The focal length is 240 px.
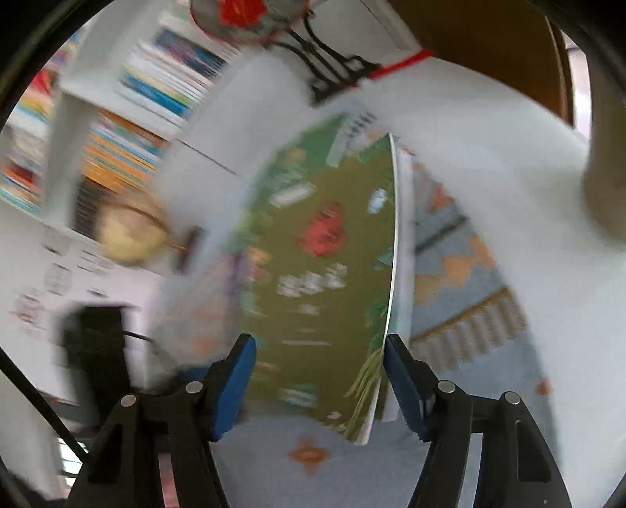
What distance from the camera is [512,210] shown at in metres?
0.120

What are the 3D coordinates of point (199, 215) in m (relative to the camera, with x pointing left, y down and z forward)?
(0.319, -0.165, 0.592)

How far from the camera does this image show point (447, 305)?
0.137m

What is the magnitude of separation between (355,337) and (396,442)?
0.079 meters

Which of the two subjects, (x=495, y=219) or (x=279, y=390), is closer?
(x=495, y=219)

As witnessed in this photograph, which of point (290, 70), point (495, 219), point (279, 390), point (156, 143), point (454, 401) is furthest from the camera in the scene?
point (156, 143)

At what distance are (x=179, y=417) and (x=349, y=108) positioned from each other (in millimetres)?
393

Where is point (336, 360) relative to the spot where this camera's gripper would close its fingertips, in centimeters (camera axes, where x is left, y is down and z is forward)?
(-1.2, 1.9, 2.2)

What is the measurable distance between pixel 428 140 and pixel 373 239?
0.127 m

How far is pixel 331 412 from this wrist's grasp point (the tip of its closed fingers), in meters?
0.053

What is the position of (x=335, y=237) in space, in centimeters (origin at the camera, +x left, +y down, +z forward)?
(-1.5, -3.1, 19.2)

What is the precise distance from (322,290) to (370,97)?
0.294 meters

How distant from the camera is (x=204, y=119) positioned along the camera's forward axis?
15.24 inches

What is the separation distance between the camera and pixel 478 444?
3.53 inches

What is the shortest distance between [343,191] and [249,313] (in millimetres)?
151

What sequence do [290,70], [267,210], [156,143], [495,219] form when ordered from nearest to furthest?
[495,219]
[267,210]
[290,70]
[156,143]

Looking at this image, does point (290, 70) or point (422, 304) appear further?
point (290, 70)

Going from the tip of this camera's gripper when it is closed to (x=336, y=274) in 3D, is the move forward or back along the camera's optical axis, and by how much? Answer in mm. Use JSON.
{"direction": "forward", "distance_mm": 48}

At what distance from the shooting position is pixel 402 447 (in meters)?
0.120

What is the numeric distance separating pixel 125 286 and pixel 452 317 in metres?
1.866

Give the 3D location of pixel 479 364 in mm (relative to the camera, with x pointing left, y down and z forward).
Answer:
(-96, 52, 110)

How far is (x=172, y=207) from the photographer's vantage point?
54.4 centimetres

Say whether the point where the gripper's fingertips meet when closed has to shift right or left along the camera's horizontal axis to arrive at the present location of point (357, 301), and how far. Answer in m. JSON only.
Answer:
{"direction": "right", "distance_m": 0.026}

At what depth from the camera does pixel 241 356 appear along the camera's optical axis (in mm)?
96

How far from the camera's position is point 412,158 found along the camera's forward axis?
192 mm

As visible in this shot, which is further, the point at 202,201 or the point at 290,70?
the point at 202,201

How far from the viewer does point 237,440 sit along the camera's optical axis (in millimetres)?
220
